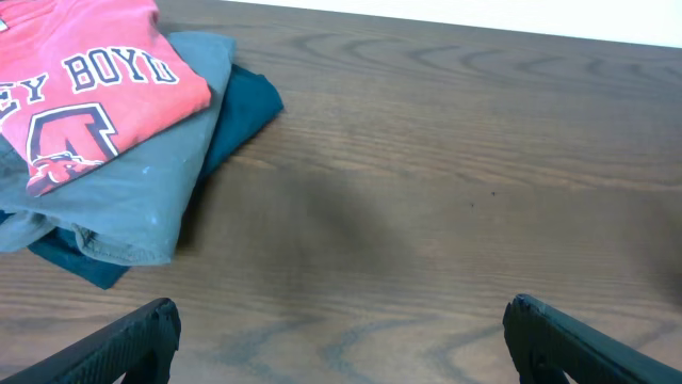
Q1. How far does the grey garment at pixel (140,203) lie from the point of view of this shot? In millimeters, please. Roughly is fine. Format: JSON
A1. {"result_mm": 302}

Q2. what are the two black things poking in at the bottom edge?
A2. they're the fingers of the gripper.

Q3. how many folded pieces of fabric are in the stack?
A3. there are three in the stack.

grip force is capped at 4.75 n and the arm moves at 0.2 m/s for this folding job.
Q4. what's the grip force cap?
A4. 4.75 n

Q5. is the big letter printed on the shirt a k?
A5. no, it's an a

